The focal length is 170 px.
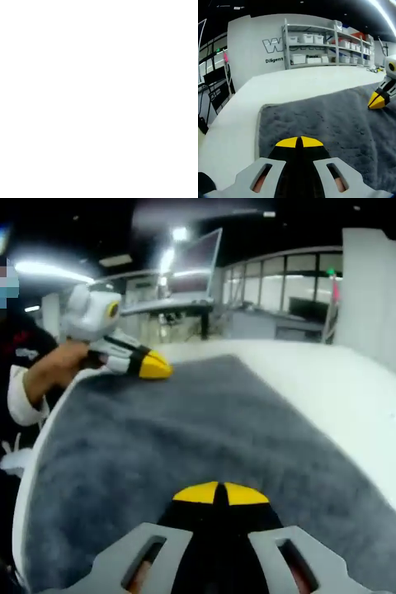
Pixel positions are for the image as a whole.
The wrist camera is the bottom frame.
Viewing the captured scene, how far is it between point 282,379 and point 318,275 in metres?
3.734

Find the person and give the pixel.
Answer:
[2,363]

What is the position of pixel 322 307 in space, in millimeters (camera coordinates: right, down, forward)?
(2059, -1552, 2124)

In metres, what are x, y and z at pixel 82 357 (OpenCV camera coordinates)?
(-0.180, -0.060, 0.223)

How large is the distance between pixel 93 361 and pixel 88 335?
5.6 cm

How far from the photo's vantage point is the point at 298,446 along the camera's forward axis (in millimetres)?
153

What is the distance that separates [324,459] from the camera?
0.133m

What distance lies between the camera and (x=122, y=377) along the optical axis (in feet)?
0.979

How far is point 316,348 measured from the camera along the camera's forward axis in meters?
0.557

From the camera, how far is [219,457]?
0.491 ft

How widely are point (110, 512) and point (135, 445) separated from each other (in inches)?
2.89

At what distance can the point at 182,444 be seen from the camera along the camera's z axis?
0.165 m

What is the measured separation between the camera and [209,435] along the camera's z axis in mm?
175

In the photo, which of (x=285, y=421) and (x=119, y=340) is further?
(x=119, y=340)

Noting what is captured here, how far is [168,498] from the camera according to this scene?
0.114m

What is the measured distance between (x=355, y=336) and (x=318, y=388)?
2.586m

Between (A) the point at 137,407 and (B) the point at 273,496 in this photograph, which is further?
(A) the point at 137,407
